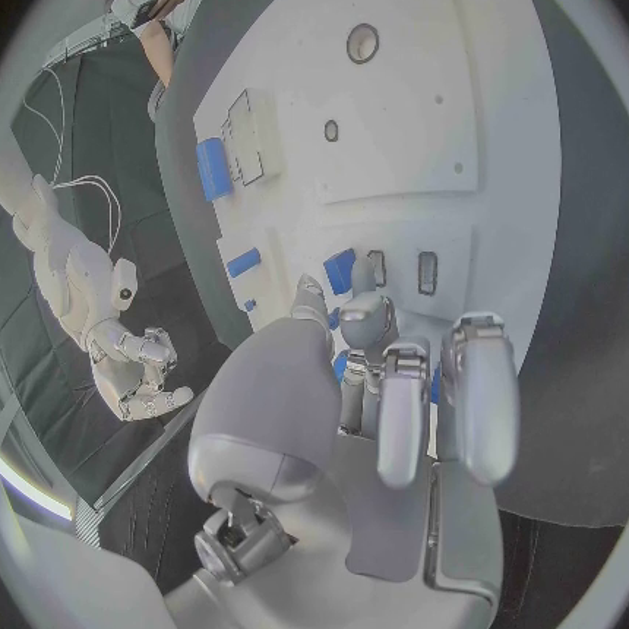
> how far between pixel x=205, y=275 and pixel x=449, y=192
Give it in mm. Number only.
528
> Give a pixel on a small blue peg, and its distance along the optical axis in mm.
x=340, y=272, 130mm
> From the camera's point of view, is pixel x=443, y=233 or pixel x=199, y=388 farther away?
pixel x=199, y=388
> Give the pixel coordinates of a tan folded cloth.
Tan folded cloth not visible.
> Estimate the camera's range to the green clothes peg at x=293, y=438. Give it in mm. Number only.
Not in this picture.
